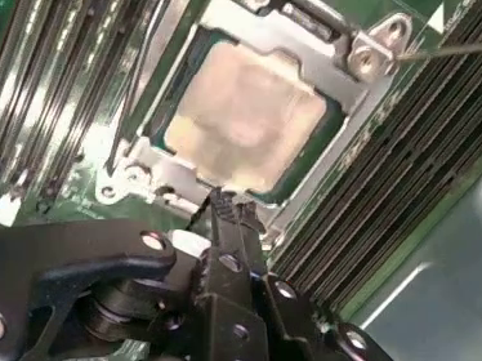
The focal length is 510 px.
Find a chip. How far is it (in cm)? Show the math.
Pixel: (246, 117)
Edges: (207, 180), (283, 56)
Span in the image = √((283 − 207)² + (180 − 56)²) = 145 px
Real span ≈ 4.7 cm
Distance from the camera = focal length × real span ÷ span in the image = 510 × 4.7 ÷ 145 = 16.5 cm
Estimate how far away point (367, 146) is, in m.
0.18
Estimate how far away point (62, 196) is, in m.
0.19
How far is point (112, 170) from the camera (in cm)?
17.8
